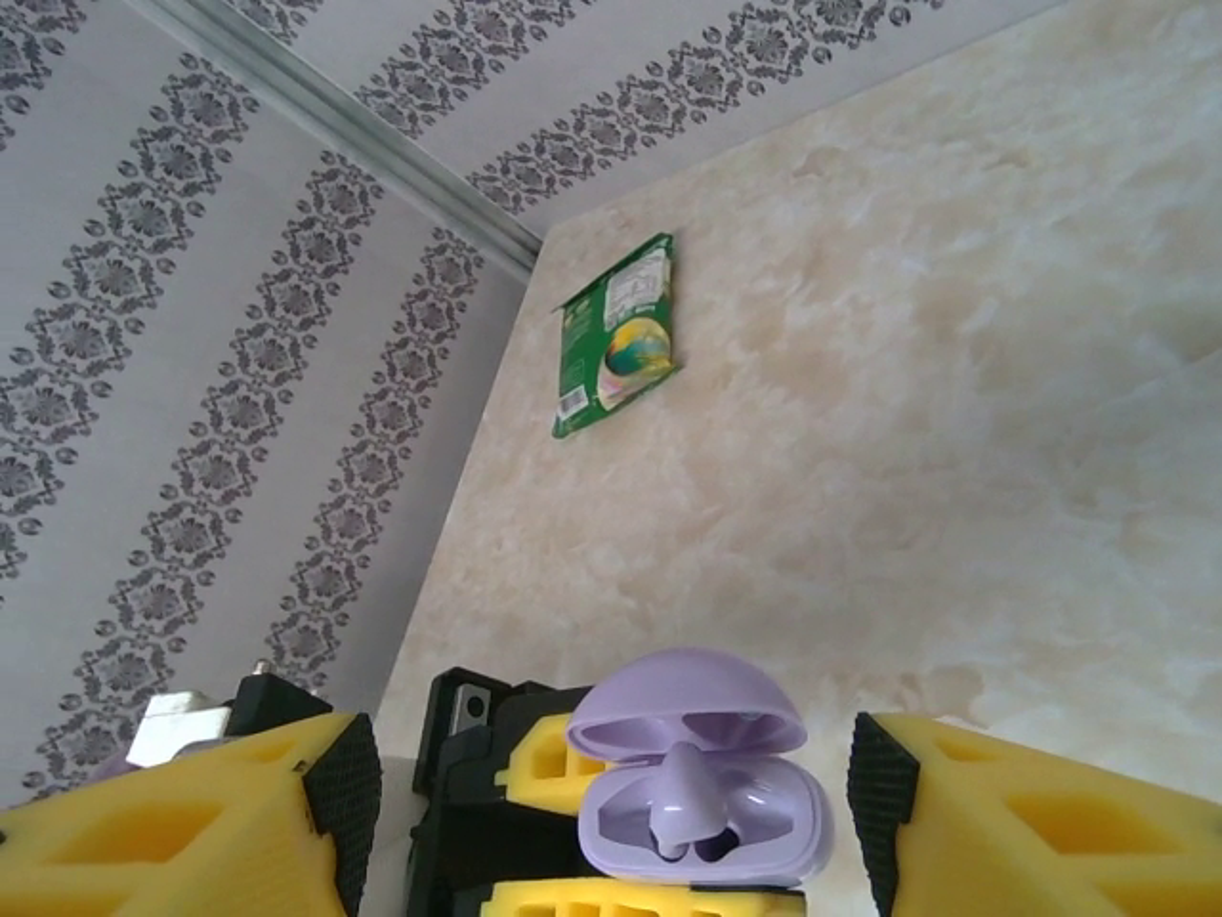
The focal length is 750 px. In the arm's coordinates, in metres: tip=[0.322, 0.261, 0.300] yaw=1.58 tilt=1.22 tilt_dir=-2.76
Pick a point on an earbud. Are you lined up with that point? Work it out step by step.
Earbud: at (690, 801)
Where the gripper would land if lowered straight down: (1198, 904)
Gap right in the picture ≈ -0.026 m
Gap up in the picture ≈ 0.003 m
Picture right, in the arm's axes = (cos(yaw), sin(yaw)) = (cos(1.58), sin(1.58)) = (-0.009, 1.000)
Picture up, in the arm's axes = (-sin(yaw), cos(yaw)) = (-1.000, -0.009)
Move = gap right × picture right + gap up × picture up = -0.026 × (-0.009, 1.000) + 0.003 × (-1.000, -0.009) = (-0.003, -0.026) m
Target = tip + move = (0.322, 0.261) + (-0.003, -0.026) = (0.319, 0.235) m
Length of the move = √((-0.003)² + (-0.026)²) = 0.026 m
Lined up (within 0.02 m)? 0.026 ≥ 0.02, so no
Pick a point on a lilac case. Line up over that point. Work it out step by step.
Lilac case: at (694, 725)
Where the gripper would land if lowered straight down: (1198, 904)
Gap right in the picture ≈ -0.026 m
Gap up in the picture ≈ 0.018 m
Picture right, in the arm's axes = (cos(yaw), sin(yaw)) = (cos(1.58), sin(1.58)) = (-0.009, 1.000)
Picture up, in the arm's axes = (-sin(yaw), cos(yaw)) = (-1.000, -0.009)
Move = gap right × picture right + gap up × picture up = -0.026 × (-0.009, 1.000) + 0.018 × (-1.000, -0.009) = (-0.018, -0.026) m
Target = tip + move = (0.322, 0.261) + (-0.018, -0.026) = (0.304, 0.235) m
Length of the move = √((-0.018)² + (-0.026)²) = 0.032 m
Lined up already (within 0.02 m)? 0.032 ≥ 0.02, so no
